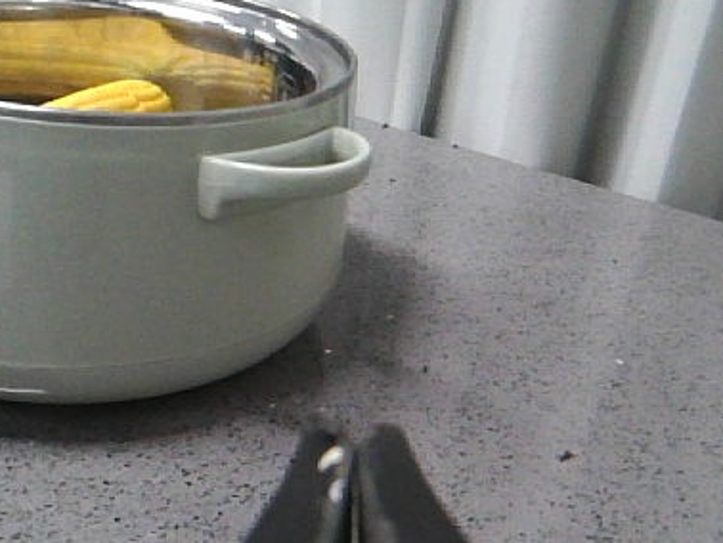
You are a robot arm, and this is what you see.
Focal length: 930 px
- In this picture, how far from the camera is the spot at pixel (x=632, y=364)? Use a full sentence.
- The spot at pixel (x=632, y=364) lies at roughly 486 mm from the camera.
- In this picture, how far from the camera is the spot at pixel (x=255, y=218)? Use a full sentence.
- The spot at pixel (x=255, y=218) lies at roughly 357 mm from the camera.
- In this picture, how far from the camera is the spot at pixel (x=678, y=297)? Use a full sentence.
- The spot at pixel (x=678, y=297) lies at roughly 566 mm from the camera.
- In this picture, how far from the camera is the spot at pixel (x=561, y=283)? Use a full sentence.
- The spot at pixel (x=561, y=283) lies at roughly 560 mm from the camera.
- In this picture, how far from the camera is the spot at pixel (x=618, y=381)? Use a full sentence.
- The spot at pixel (x=618, y=381) lies at roughly 468 mm from the camera.
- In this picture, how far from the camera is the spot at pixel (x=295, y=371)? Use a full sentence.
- The spot at pixel (x=295, y=371) lies at roughly 434 mm from the camera.
